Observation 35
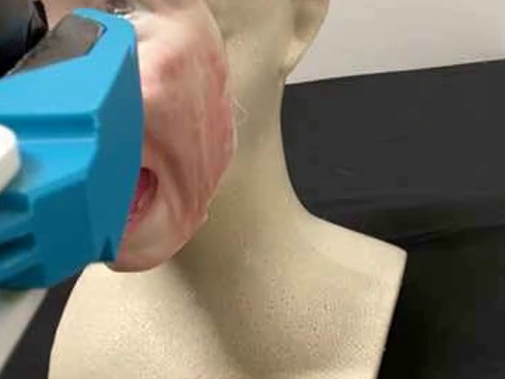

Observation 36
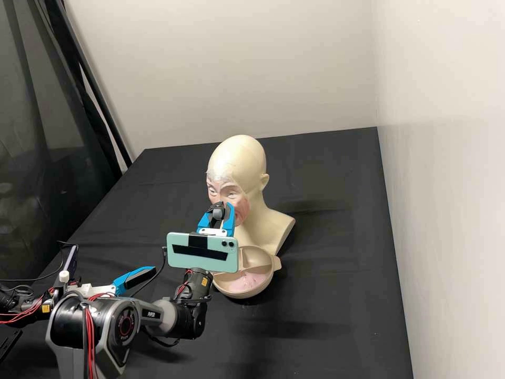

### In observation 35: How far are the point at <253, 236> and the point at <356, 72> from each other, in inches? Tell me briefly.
It's about 26.5 in.

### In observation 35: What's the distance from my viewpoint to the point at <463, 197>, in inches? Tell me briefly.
Looks like 21.6 in.

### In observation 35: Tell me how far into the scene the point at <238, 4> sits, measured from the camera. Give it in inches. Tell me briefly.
It's roughly 10.6 in from the lens.

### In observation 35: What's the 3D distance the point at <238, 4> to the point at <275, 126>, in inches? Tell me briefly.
3.1 in

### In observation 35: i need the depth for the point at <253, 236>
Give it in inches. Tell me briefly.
13.4 in or so.

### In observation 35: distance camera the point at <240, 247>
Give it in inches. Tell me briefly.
It's roughly 13.4 in from the lens.

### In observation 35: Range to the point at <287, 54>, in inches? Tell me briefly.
That's 12.3 in.

